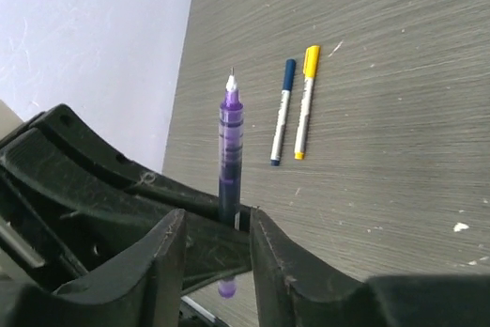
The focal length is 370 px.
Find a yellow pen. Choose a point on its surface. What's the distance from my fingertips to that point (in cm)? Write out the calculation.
Where the fingertips would meet: pixel (214, 215), depth: about 14.9 cm
Yellow pen: pixel (312, 56), depth: about 44.8 cm
Ahead = object depth - fingertip depth = 44.8 - 14.9 = 29.9 cm
Right of the fingertips: about 11.4 cm
Down from the fingertips: about -15.7 cm
Total distance = sqrt(ahead^2 + right^2 + down^2) = sqrt(29.9^2 + 11.4^2 + (-15.7)^2) = 35.6 cm
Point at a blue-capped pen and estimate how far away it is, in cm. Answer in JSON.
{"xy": [291, 64], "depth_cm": 48.0}
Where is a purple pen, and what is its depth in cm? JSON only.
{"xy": [232, 110], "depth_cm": 13.9}
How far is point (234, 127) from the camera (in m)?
0.143
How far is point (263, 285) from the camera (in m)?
0.107
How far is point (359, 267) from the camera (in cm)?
36.2
